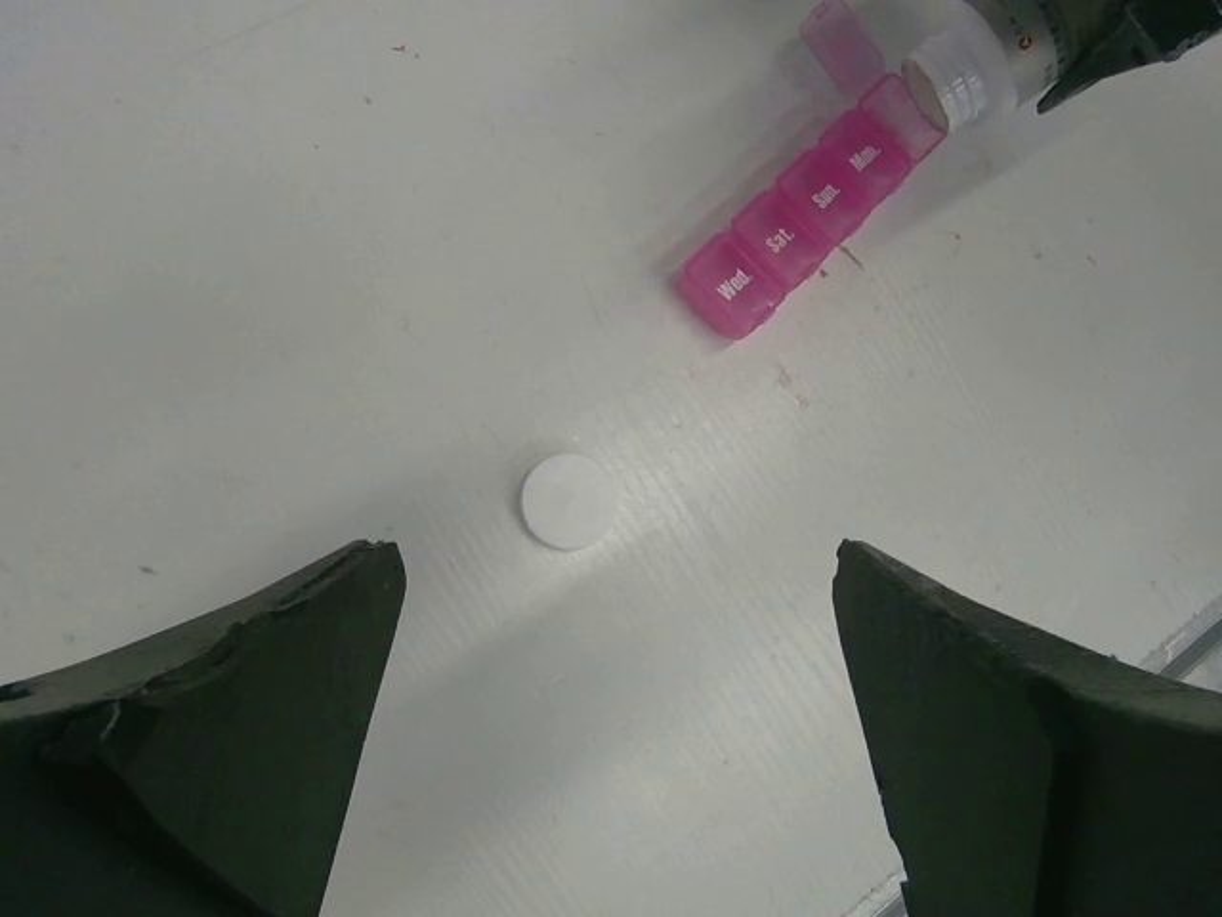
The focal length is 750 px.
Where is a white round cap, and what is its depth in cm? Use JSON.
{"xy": [569, 495], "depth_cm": 30.7}
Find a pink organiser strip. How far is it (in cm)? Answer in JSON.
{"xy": [736, 281], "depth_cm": 30.6}
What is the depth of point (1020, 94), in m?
0.294
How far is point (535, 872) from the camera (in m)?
0.289
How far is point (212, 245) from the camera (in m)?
0.296
